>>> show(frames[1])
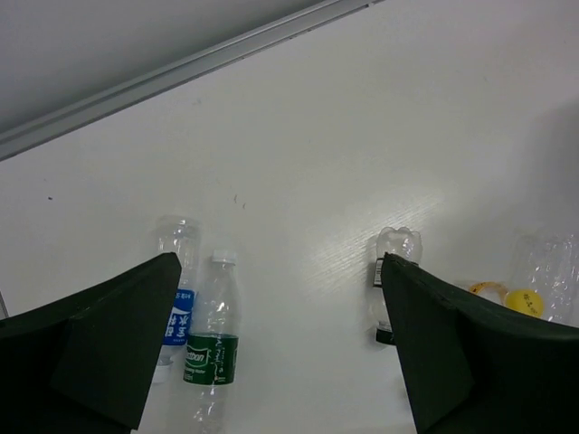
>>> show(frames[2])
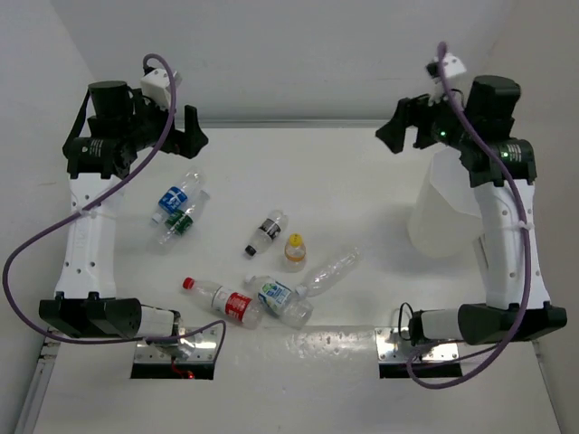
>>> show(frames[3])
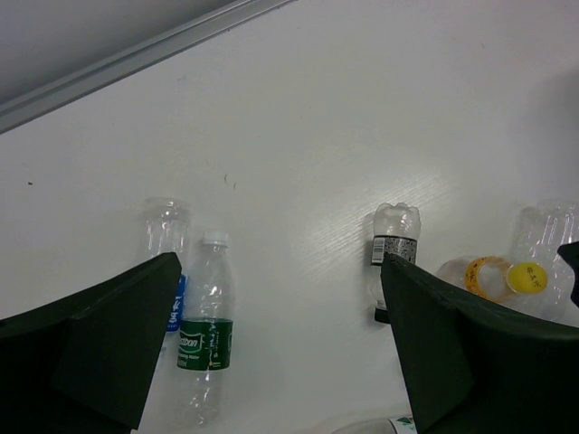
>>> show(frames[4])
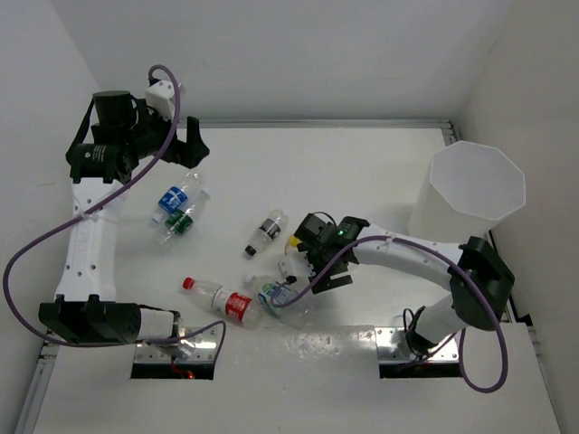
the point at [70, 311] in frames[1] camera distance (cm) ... 9
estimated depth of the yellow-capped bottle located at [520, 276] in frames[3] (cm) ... 36
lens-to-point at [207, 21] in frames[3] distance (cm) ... 57
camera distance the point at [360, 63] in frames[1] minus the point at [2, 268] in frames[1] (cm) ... 11
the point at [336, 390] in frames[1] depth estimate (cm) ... 47
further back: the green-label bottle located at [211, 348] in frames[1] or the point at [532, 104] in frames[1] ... point at [532, 104] in frames[1]
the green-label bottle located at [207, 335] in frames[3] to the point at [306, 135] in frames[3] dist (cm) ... 31
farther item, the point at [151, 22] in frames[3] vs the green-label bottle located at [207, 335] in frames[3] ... point at [151, 22] in frames[3]
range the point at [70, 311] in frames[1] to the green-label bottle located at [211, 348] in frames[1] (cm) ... 37
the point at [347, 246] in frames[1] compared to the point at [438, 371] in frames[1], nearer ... point at [438, 371] in frames[1]
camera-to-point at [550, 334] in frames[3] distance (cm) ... 6
